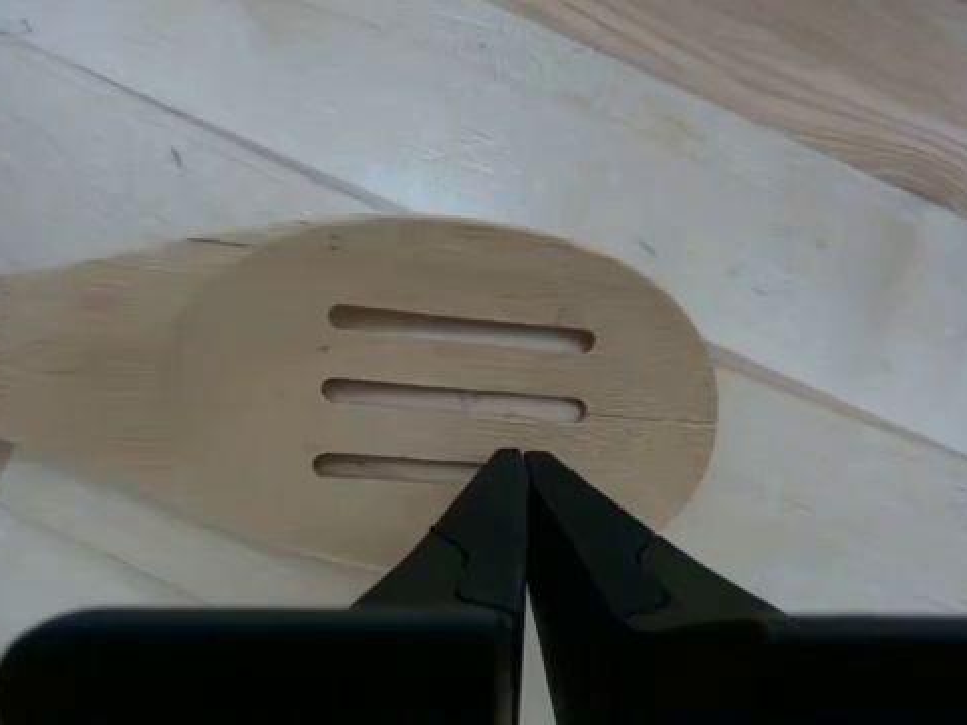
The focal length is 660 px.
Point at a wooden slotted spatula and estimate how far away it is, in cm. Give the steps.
Location: (285, 381)
Opposite edges: (249, 233), (282, 544)
Apparent span = √((282 - 249)² + (544 - 233)²) = 313 px
Physical span ≈ 5.1 cm
Distance = focal length · physical span / apparent span = 660 · 5.1 / 313 = 10.8 cm
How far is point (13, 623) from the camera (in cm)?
10.4
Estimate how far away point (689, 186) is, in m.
0.122
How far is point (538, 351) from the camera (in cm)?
11.0
